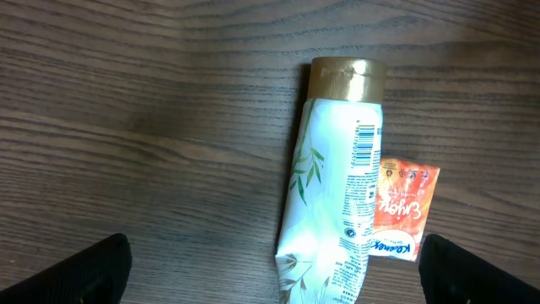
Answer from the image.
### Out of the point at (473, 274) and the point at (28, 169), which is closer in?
The point at (473, 274)

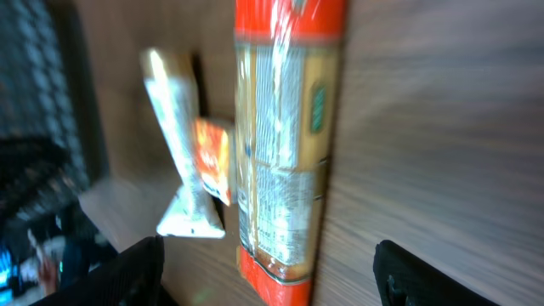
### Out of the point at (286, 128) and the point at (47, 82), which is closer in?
The point at (286, 128)

